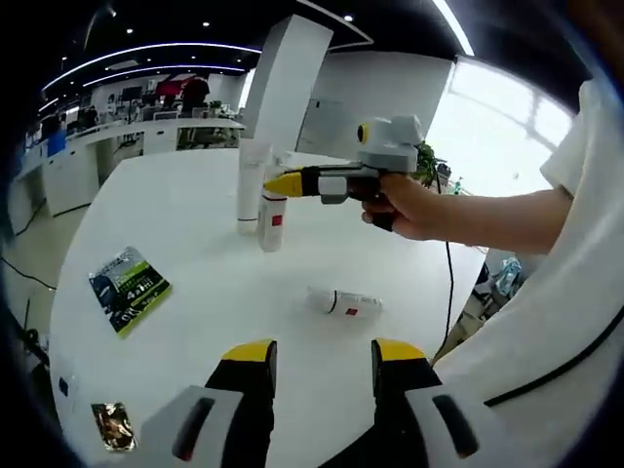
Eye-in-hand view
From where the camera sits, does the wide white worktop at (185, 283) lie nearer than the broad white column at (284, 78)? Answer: Yes.
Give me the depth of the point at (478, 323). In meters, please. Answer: 1.364 m.
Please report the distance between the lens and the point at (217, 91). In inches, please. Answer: 155.4 in.
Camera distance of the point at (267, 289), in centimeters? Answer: 30.4 cm.
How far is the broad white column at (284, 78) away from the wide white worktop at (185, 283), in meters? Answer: 2.834 m.
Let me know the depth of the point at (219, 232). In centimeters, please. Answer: 37.6 cm.
